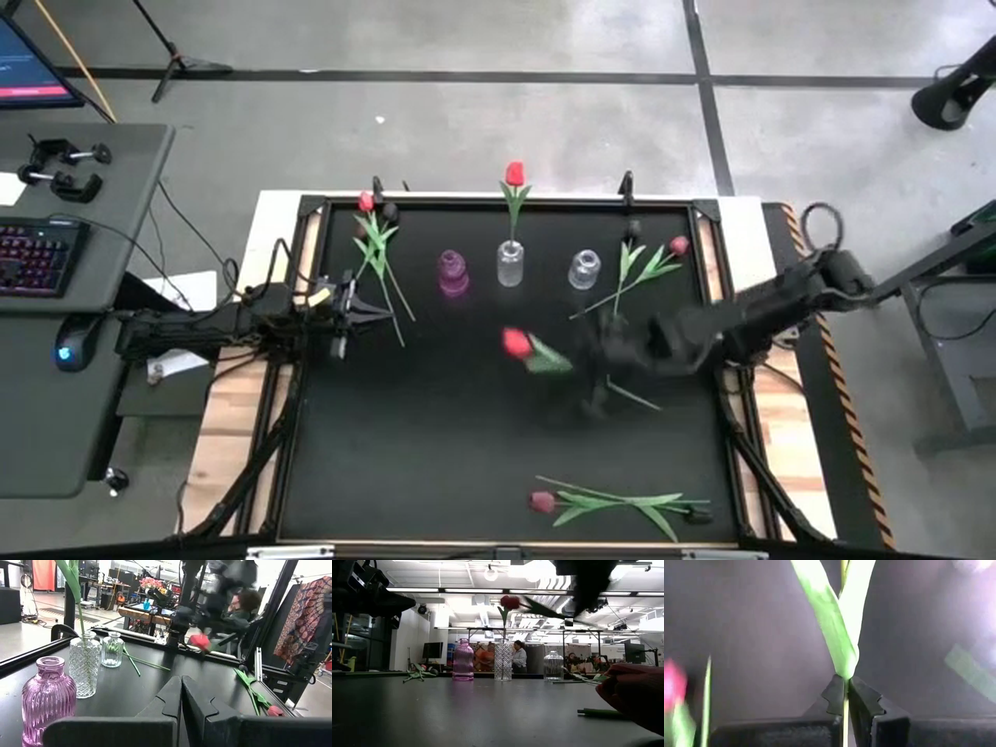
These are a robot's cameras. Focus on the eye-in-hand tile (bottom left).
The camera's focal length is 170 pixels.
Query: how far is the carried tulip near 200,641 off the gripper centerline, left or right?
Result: Right 7 cm.
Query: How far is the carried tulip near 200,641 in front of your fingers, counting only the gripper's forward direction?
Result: Approx. 33 cm.
